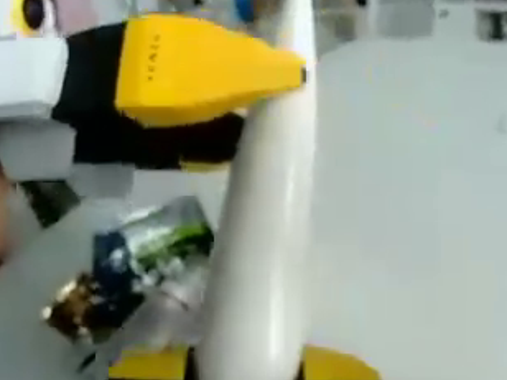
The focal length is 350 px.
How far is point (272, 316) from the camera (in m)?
0.085
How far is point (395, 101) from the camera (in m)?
0.454
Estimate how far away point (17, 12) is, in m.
0.118
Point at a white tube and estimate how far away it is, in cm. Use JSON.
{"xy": [251, 346], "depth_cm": 8.3}
